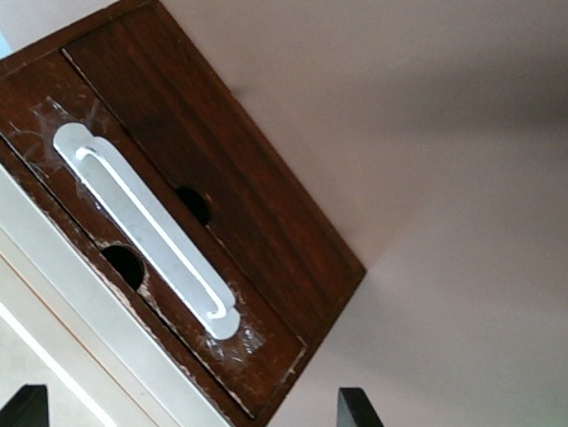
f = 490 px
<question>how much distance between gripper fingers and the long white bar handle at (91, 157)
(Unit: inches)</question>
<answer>9.3</answer>
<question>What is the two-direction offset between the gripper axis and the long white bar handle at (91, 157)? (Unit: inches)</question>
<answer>3.4 left and 2.3 up</answer>
